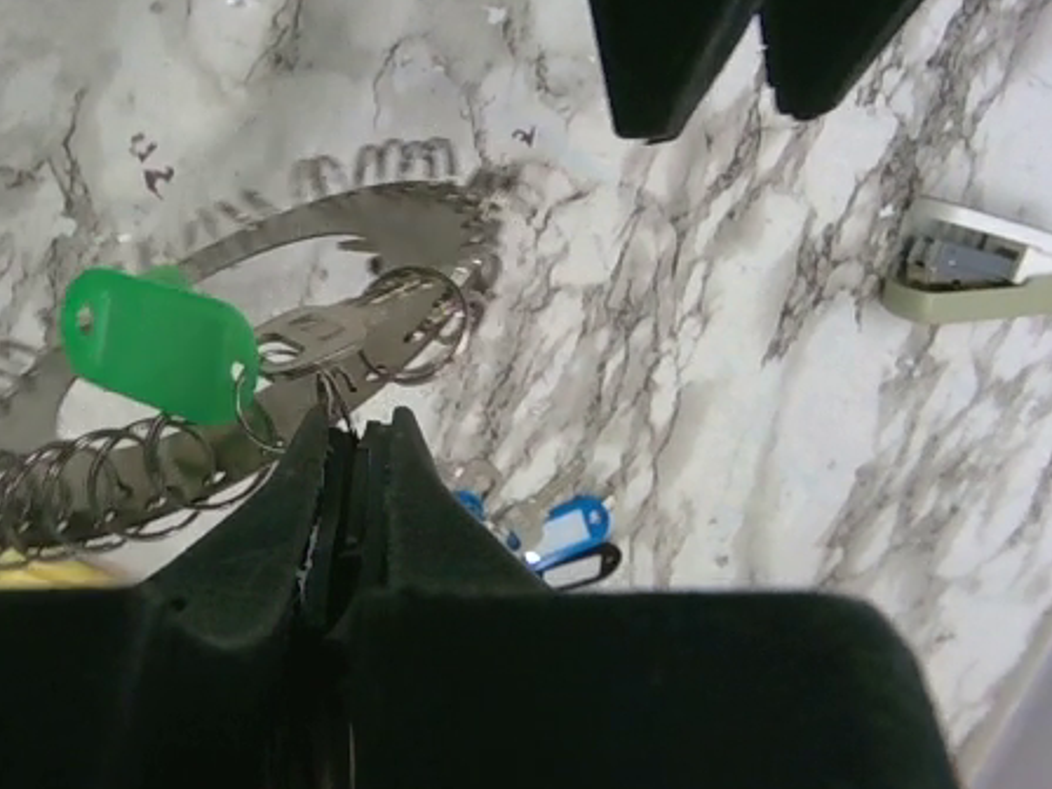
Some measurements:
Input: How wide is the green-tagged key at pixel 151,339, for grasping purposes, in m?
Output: 0.023 m
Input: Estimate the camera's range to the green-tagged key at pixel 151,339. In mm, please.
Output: 162 mm
